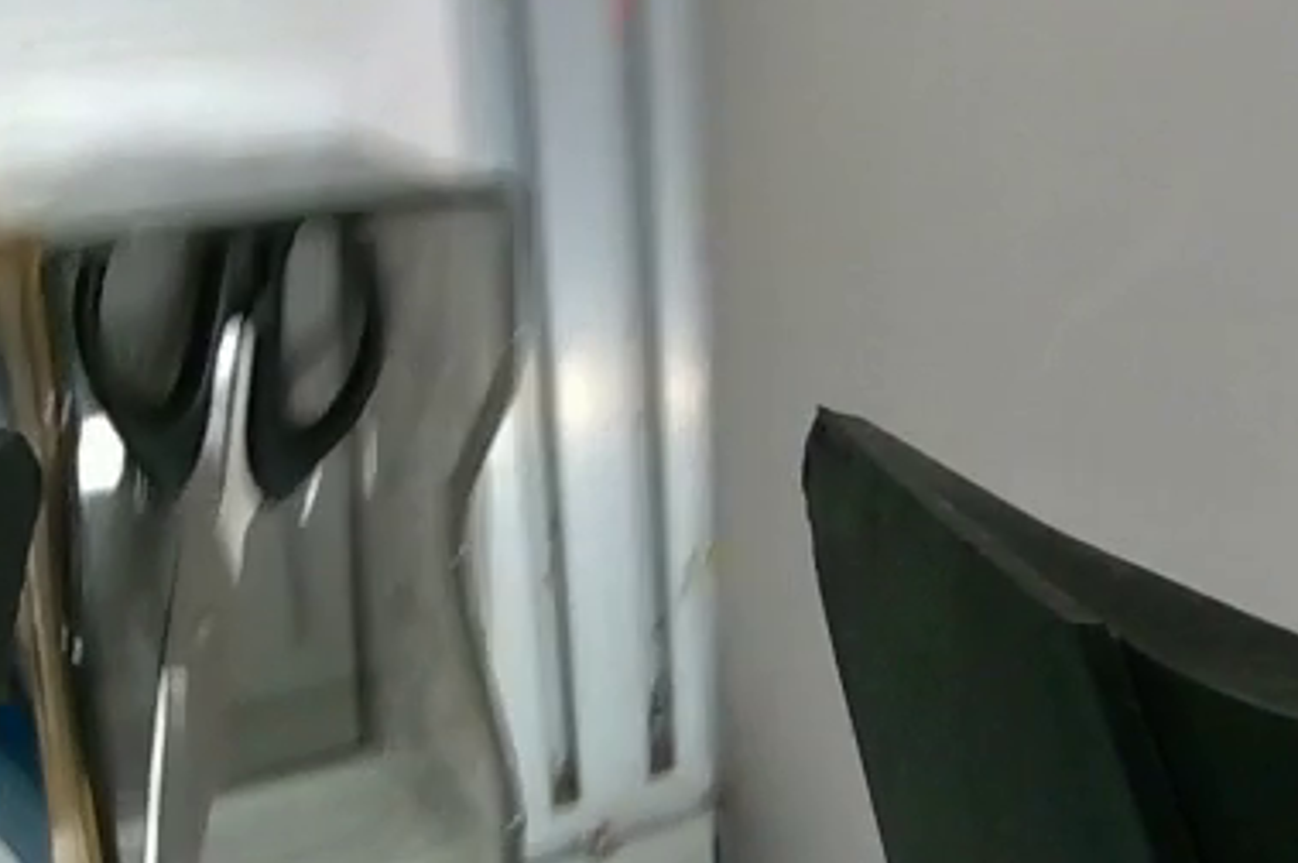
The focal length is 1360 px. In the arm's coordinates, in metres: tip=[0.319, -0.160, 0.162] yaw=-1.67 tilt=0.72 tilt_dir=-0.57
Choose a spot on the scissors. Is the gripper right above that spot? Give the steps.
Scissors: at (220, 412)
Where the gripper would land: (197, 225)
Error right in the image: about 0.003 m
Error up in the image: about -0.040 m
Image right, in the arm's axes = (cos(yaw), sin(yaw)) = (cos(-1.67), sin(-1.67)) = (-0.099, -0.995)
Image up, in the arm's axes = (-sin(yaw), cos(yaw)) = (0.995, -0.099)
Move = error right * image right + error up * image up = 0.003 * (-0.099, -0.995) + (-0.040) * (0.995, -0.099) = (-0.040, 0.001) m
New position = tip + move = (0.319, -0.160) + (-0.040, 0.001) = (0.279, -0.159) m
Length of the move = sqrt((-0.040)^2 + 0.001^2) = 0.040 m
Lined up (within 0.02 m)? 0.040 >= 0.02, so no
